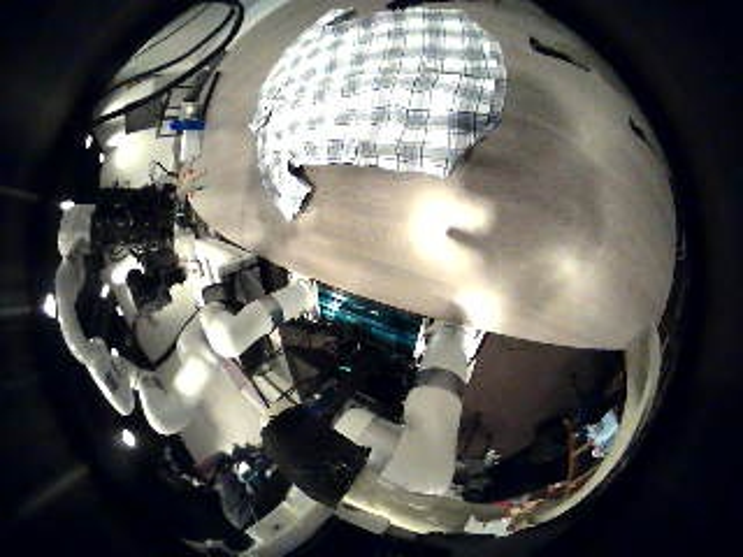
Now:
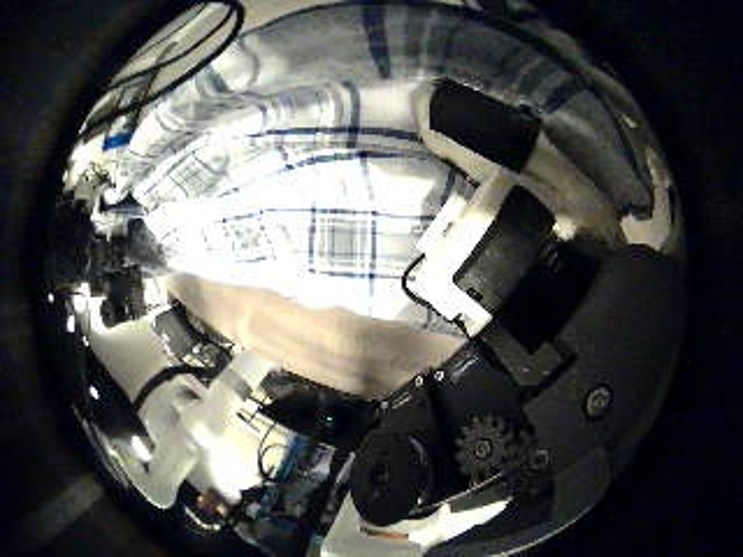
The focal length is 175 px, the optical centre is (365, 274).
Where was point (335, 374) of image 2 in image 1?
[362, 272]
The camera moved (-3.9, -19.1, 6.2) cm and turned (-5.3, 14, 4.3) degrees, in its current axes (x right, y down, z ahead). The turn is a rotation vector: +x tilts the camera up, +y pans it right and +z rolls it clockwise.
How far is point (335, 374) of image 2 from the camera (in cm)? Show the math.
Same point in image 1: (362, 272)
Lens distortion: too large to triangulate
Depth ≈ 25.6 cm
